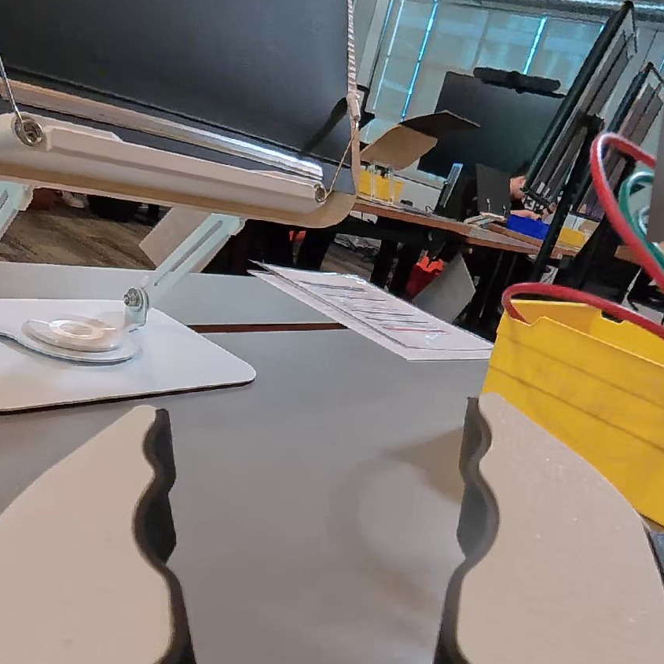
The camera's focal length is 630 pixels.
- Where along the depth axis is pixel x=593, y=111, counting from the camera? Round it. Tell me briefly.
- Looks like 136 cm.
- Where along the depth axis is pixel x=611, y=141, counting from the camera? Round it. Tell me briefly.
- Looks like 55 cm.
- Where along the depth axis is pixel x=452, y=544, counting from the camera? Round it. Tell me briefly.
- Looks like 33 cm.
- Where along the depth axis is pixel x=38, y=450, counting from the camera? Round it. Tell me briefly.
- Looks like 30 cm.
